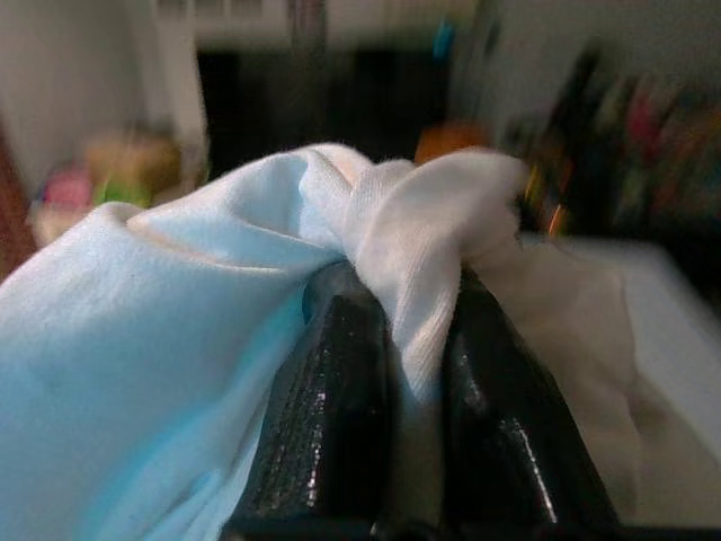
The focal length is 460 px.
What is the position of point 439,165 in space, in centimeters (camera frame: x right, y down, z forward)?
(1.5, -1.8, 8.3)

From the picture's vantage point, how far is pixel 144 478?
0.08 metres

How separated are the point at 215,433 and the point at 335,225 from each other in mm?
45

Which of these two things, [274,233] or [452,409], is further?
[274,233]

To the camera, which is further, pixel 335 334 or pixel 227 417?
pixel 227 417

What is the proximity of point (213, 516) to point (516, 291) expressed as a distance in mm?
75

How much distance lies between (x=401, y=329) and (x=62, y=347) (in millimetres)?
59

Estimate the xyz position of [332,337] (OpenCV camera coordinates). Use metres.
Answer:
(-0.004, 0.010, 0.064)

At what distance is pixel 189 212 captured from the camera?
3.86 inches

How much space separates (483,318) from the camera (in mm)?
65

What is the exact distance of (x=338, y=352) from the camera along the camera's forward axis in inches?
2.44

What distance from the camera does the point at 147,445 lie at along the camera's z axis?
8.5cm

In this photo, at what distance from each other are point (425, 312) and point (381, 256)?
11 mm

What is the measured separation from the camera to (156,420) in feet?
0.28

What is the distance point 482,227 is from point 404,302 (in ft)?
0.08

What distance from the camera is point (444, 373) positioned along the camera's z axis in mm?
64

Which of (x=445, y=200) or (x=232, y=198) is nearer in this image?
(x=445, y=200)

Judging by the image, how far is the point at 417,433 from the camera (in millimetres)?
63

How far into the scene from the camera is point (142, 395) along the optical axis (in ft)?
0.28

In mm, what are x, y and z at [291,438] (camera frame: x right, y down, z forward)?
(-9, 22, 57)
